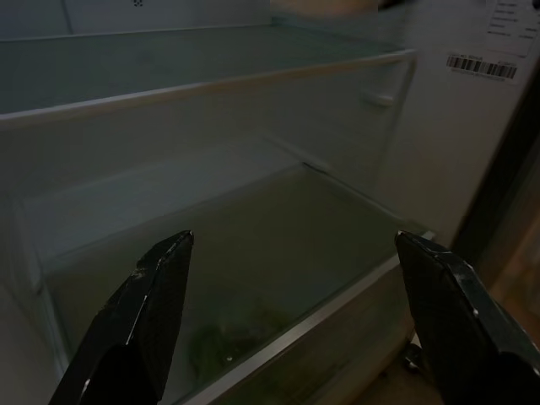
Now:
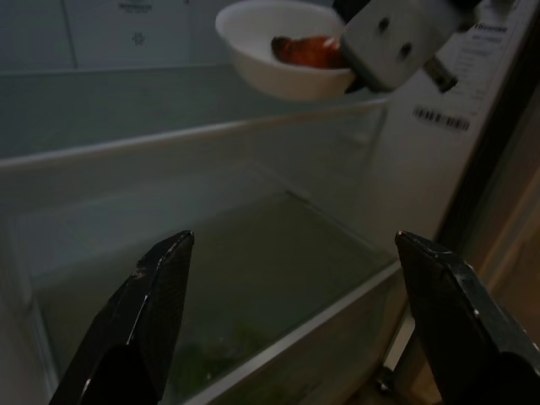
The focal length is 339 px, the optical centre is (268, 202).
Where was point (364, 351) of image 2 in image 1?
[392, 328]
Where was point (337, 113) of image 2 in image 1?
[360, 65]
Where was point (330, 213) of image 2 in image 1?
[352, 184]
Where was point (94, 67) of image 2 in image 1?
[90, 32]
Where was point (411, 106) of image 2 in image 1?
[444, 55]
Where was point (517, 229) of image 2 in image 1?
out of view
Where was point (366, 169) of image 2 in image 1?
[392, 132]
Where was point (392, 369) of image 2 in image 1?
[420, 347]
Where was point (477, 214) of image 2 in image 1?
[523, 176]
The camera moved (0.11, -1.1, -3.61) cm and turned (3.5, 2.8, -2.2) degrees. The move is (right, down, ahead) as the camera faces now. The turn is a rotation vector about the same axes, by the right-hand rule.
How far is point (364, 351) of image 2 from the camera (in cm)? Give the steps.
In image 1: (392, 328)
Lens distortion: small
Without the rotation = (392, 328) rotated by (-3.5, -2.8, 2.2) degrees = (371, 354)
Parallax in x = 371 - 364 = 7 px, too small to triangulate
Depth ≈ 57.7 cm
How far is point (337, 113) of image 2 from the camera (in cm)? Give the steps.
In image 1: (360, 65)
Lens distortion: small
Without the rotation = (360, 65) rotated by (-3.5, -2.8, 2.2) degrees = (345, 93)
Parallax in y = 93 - 113 = -20 px
Pixels from centre = 93 - 202 = -109 px
Depth = (focal length * move down - pixels from centre * move ahead) / parallax = (339 * (-1.1) - (-109) * (-3.61)) / (-20) = (-372.9 - 393.49) / (-20) = -766.39 / (-20) = 38.3 cm
